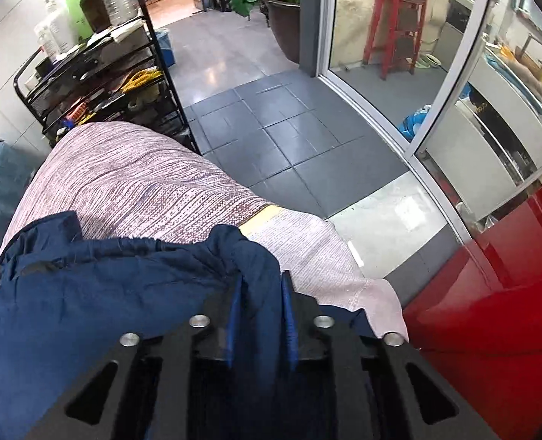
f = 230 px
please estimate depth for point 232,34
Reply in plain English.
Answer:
The distance between the lens and point 232,34 is 190.1 centimeters.
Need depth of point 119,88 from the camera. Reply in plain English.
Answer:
The camera sees point 119,88 at a depth of 38.2 centimeters.
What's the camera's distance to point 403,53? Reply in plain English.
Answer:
The range from the camera to point 403,53 is 115.0 centimeters.
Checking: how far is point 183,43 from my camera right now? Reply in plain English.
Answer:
The distance between the lens and point 183,43 is 193.2 centimeters.
